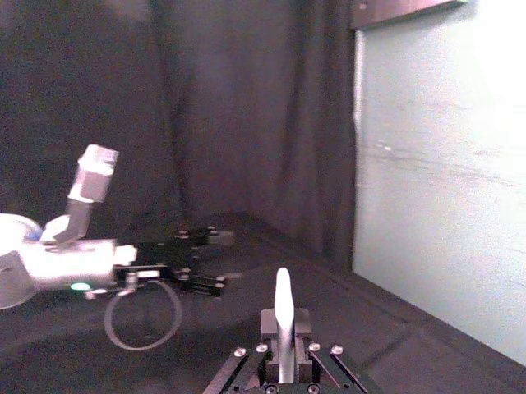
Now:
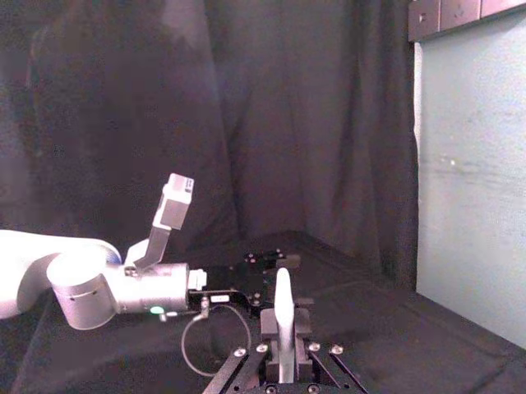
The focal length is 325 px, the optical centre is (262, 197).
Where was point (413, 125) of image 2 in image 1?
[353, 111]
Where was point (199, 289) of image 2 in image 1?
[125, 264]
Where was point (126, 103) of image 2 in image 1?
[57, 73]
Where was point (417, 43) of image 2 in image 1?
[358, 32]
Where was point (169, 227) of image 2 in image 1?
[91, 200]
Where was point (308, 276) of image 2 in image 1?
[248, 255]
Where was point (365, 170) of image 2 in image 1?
[308, 153]
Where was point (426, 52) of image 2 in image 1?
[366, 41]
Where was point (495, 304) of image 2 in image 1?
[419, 279]
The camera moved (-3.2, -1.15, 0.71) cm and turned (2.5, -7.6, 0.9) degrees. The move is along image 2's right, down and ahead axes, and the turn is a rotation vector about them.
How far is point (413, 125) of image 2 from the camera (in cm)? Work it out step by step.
Match in image 1: (353, 111)
Lens distortion: small
With the camera's turn undone = (353, 111) rotated by (-2.5, 7.6, -0.9) degrees = (399, 121)
Shift in x = 399 − 413 = -14 px
Pixels from centre = 399 − 262 = 137 px
Depth = (focal length × move right − pixels from centre × move ahead) ÷ shift = (325 × (-3.2) − 137 × 0.71) ÷ (-14) = (-1040 − 97.27) ÷ (-14) = -1137.27 ÷ (-14) = 81.2 cm
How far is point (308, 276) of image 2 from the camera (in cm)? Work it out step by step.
Match in image 1: (248, 255)
Lens distortion: small
With the camera's turn undone = (248, 255) rotated by (-2.5, 7.6, -0.9) degrees = (292, 270)
Shift in x = 292 − 308 = -16 px
Pixels from centre = 292 − 262 = 30 px
Depth = (focal length × move right − pixels from centre × move ahead) ÷ shift = (325 × (-3.2) − 30 × 0.71) ÷ (-16) = (-1040 − 21.3) ÷ (-16) = -1061.3 ÷ (-16) = 66.3 cm
